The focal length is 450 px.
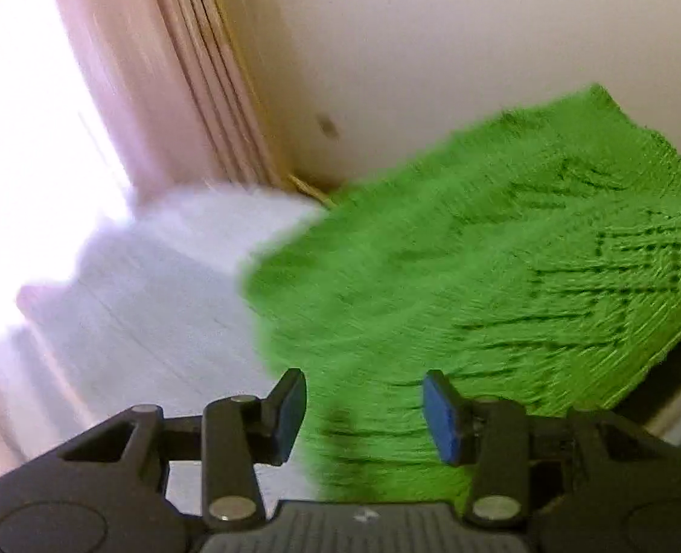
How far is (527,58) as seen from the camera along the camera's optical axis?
1.045 meters

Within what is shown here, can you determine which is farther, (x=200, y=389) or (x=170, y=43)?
(x=170, y=43)

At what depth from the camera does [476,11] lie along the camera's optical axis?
1.052 metres

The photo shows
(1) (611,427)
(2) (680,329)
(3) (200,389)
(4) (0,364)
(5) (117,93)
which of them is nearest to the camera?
(1) (611,427)

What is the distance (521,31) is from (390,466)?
47.71 inches

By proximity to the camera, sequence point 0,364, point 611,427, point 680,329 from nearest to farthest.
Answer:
point 611,427
point 680,329
point 0,364

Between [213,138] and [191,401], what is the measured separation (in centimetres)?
125.3

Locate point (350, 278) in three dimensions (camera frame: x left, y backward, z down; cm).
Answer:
(-0.5, -22.1, 0.1)

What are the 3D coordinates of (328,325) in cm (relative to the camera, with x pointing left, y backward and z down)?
(0.6, -20.5, 2.2)

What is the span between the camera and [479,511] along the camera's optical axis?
61 mm

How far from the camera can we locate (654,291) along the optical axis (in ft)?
0.473

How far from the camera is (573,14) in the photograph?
87.8cm

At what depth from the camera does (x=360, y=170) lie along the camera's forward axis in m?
1.770

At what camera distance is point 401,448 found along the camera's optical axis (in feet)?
0.480

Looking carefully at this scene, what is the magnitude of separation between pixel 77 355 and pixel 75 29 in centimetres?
113.6

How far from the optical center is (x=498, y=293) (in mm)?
171

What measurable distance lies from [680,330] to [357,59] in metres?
1.502

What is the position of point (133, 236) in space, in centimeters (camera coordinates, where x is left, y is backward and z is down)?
(43.8, -87.9, -8.2)

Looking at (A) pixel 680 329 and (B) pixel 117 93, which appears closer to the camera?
(A) pixel 680 329

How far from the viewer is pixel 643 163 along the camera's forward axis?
0.195 metres

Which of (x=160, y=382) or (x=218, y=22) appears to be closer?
(x=160, y=382)

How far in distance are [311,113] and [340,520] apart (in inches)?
71.78
